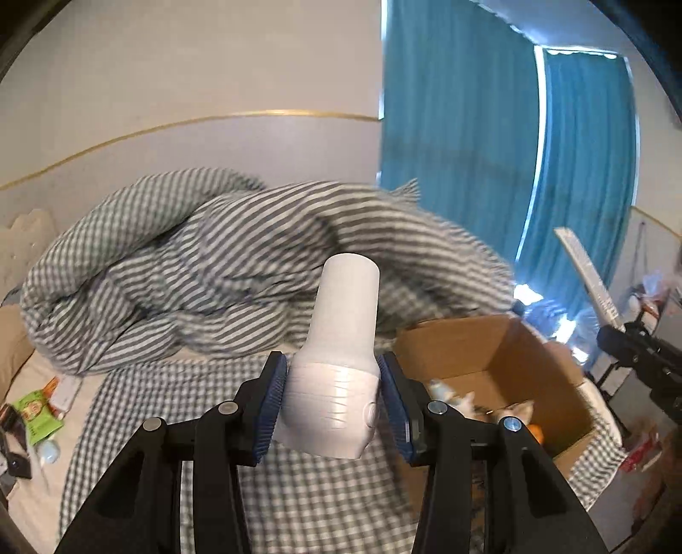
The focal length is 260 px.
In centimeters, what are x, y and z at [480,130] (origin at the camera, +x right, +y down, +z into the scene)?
(102.2, -111.1, 134.0)

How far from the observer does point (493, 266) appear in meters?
0.451

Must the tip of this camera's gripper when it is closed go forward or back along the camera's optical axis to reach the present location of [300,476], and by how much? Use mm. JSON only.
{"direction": "forward", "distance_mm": 189}

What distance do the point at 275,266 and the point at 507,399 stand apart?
532 millimetres

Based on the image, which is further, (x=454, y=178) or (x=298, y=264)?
(x=454, y=178)

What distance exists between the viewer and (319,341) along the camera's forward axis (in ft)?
0.369

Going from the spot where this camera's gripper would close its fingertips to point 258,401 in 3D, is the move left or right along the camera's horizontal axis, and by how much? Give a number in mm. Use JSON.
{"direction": "left", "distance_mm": 25}

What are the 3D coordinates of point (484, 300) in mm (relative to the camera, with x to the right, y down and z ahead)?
(267, 14, 406)

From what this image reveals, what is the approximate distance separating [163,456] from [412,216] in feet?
1.440

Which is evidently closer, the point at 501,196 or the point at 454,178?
the point at 454,178

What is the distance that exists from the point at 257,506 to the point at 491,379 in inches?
19.63

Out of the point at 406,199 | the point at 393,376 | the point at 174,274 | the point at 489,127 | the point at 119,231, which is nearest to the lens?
the point at 393,376

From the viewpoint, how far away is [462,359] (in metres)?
0.458

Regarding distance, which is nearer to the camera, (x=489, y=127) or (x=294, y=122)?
(x=294, y=122)

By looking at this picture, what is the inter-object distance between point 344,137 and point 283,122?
31.8 centimetres

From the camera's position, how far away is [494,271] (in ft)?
1.444

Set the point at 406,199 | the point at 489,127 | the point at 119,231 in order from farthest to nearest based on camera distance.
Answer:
the point at 489,127 → the point at 406,199 → the point at 119,231

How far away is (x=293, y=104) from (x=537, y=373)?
1372 mm

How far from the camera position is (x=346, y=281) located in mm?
128

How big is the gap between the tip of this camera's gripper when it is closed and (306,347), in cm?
2.4

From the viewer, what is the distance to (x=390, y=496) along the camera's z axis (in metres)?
0.291

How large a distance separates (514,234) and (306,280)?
2213mm

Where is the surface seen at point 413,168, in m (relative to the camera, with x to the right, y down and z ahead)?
(0.489, -0.735, 1.399)

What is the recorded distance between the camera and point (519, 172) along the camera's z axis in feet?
5.129

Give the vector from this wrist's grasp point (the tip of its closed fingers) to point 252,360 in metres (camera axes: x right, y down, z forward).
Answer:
(-0.164, 0.109, 0.390)

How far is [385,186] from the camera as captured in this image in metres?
1.413

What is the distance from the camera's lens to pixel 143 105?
796 mm
